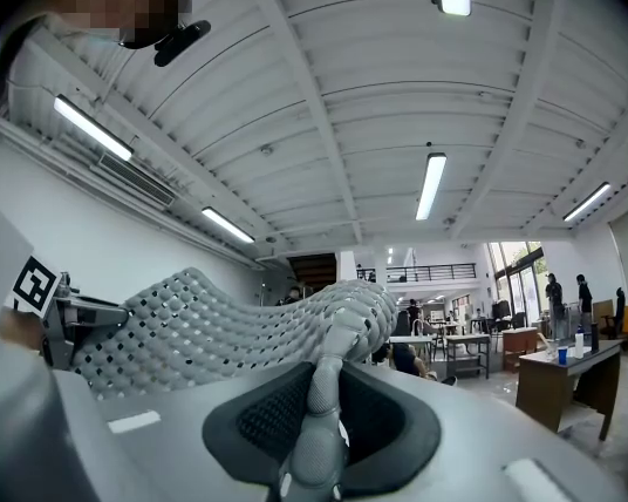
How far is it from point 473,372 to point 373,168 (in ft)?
12.112

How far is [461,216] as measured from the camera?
7.921 feet

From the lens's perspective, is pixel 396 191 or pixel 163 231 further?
pixel 163 231

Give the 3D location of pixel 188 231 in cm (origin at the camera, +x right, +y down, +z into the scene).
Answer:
(-230.0, -39.5, 291.9)

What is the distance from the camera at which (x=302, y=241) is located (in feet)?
13.268

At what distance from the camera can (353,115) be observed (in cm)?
147.0

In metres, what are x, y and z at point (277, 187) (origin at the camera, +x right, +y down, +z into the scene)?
(-0.526, -0.912, 2.475)

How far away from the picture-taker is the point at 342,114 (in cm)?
147.5

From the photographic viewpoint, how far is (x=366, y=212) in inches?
116.30

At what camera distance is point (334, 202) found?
2752mm

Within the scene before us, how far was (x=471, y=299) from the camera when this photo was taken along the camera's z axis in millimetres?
3610

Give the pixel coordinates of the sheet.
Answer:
(197, 321)

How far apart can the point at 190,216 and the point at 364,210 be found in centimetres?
324.3

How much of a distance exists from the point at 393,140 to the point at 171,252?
3968mm

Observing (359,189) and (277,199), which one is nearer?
(359,189)

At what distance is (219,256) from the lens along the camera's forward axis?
4.070 metres

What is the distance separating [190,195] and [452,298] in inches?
255.39

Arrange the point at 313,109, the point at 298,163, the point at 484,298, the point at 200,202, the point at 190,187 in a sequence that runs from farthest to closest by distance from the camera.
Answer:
the point at 484,298 > the point at 200,202 > the point at 190,187 > the point at 298,163 > the point at 313,109
